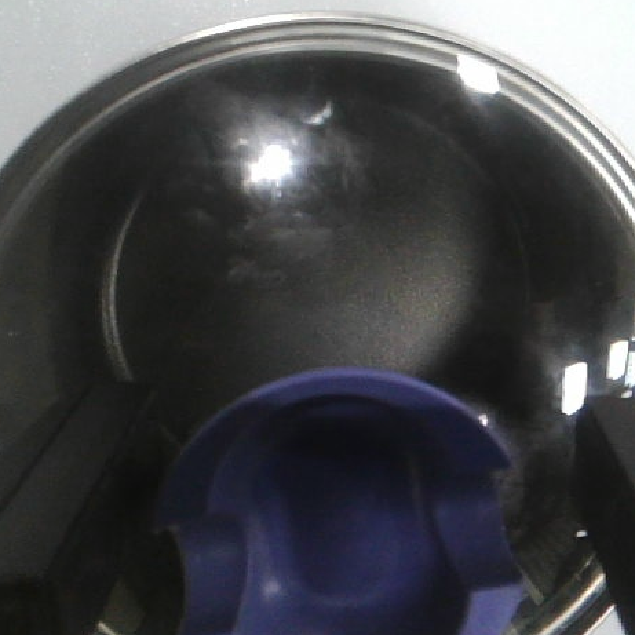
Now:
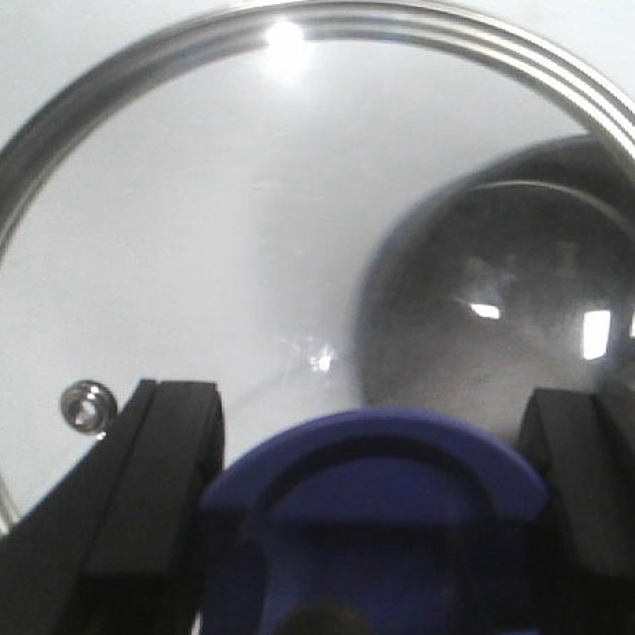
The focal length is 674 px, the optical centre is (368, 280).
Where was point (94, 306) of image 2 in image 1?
out of view
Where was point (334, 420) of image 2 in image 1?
on the gripper
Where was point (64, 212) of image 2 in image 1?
out of view
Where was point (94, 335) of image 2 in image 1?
out of view
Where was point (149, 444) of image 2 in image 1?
on the gripper
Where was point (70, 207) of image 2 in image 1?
out of view
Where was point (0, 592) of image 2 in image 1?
on the gripper
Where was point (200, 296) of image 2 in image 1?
out of view
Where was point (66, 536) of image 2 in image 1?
on the gripper
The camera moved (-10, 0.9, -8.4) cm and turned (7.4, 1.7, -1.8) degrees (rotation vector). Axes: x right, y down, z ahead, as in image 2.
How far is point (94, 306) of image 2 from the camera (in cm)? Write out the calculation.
Match in image 1: out of view, so can't triangulate
Depth by eye ≈ 29.2 cm
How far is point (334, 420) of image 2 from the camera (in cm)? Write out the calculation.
Match in image 1: it moves with the camera, so can't triangulate
Depth by eye ≈ 9.3 cm
